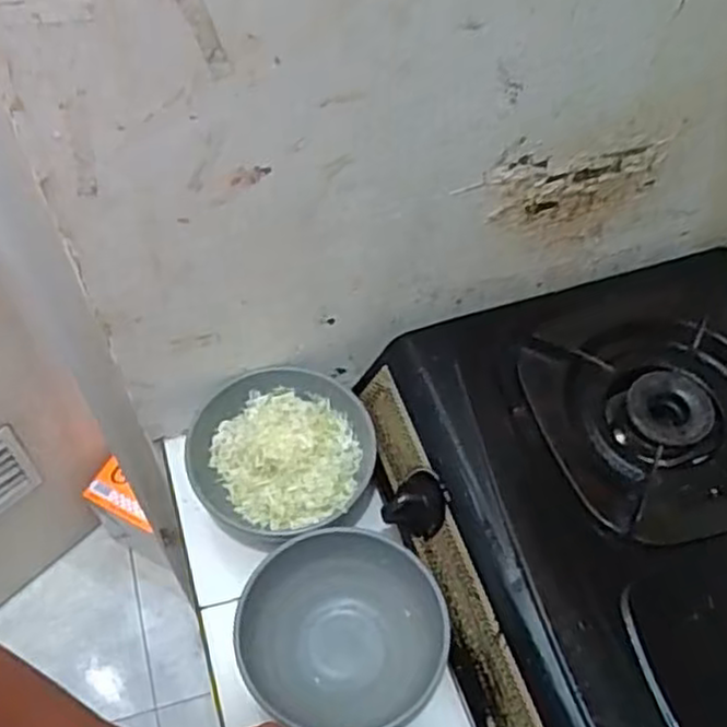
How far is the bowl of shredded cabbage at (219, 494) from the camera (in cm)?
70.7
